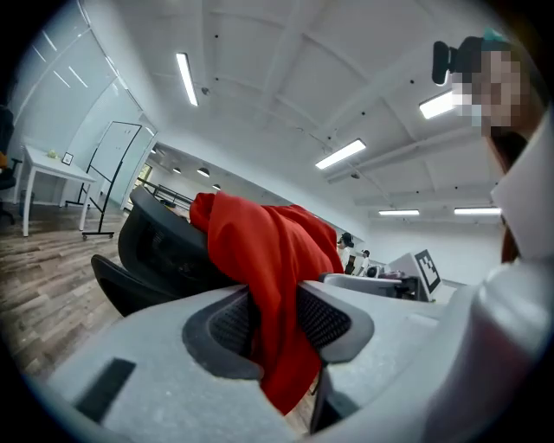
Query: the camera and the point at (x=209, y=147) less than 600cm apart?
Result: Yes
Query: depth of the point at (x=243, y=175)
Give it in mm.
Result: The camera is 3499mm from the point at (x=243, y=175).
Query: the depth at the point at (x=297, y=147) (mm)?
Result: Approximately 3614mm.
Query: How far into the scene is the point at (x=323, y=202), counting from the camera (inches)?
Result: The camera is 171.0in from the point at (x=323, y=202).
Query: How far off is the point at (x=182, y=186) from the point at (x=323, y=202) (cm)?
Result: 661.3cm
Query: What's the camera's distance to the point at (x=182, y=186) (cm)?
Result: 567.1cm or so.
